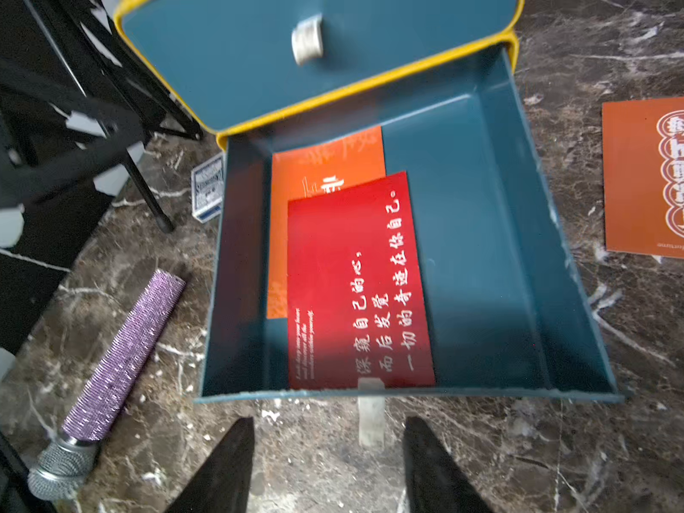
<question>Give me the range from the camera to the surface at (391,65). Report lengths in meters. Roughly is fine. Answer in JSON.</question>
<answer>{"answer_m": 0.15}</answer>
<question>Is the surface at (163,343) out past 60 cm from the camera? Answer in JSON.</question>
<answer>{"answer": false}</answer>
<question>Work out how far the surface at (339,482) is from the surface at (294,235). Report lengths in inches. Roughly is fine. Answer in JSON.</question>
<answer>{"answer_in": 7}</answer>
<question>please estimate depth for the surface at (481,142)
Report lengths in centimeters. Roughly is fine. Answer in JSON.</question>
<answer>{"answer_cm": 20}</answer>
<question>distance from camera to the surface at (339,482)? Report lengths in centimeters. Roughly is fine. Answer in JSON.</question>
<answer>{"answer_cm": 22}</answer>
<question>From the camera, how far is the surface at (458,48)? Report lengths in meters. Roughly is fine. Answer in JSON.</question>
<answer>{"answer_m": 0.14}</answer>
